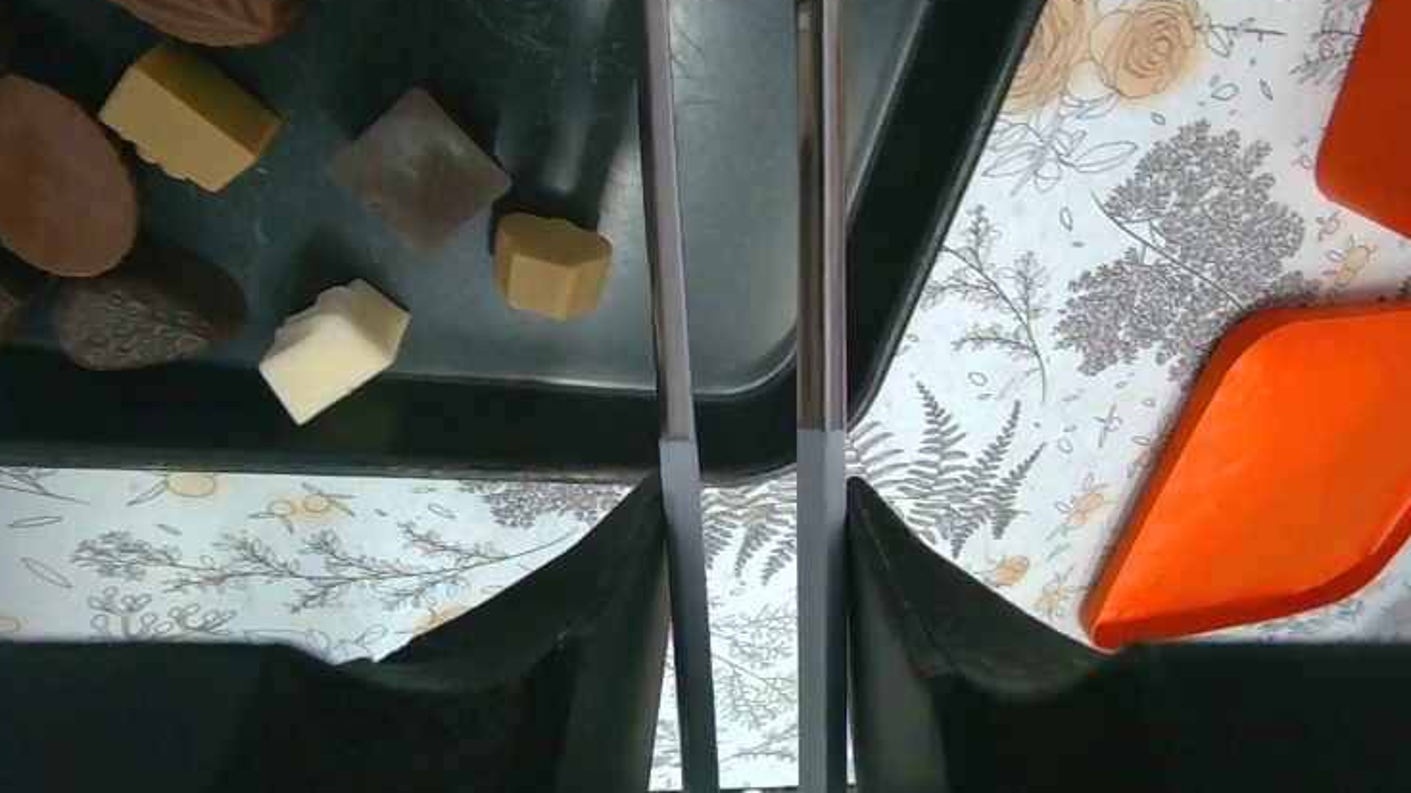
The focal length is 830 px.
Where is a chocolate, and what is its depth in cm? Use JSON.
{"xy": [135, 317], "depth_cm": 17.1}
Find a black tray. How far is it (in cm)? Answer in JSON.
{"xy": [492, 14], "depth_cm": 17.4}
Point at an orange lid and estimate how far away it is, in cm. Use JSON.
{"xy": [1350, 400], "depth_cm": 34.4}
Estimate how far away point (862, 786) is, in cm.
11.4
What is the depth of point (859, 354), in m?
0.231
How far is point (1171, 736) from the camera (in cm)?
3.6
